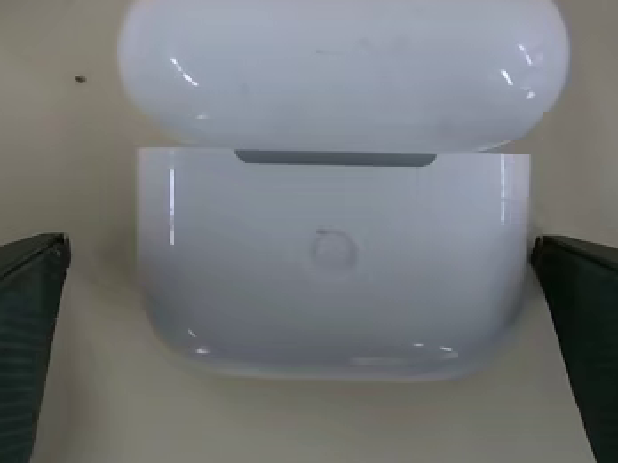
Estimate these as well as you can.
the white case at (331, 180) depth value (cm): 8.7
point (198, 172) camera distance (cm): 8.8
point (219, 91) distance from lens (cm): 7.4
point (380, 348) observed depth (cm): 8.9
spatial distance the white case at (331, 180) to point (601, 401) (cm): 4.0
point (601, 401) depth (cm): 8.3
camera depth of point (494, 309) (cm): 9.0
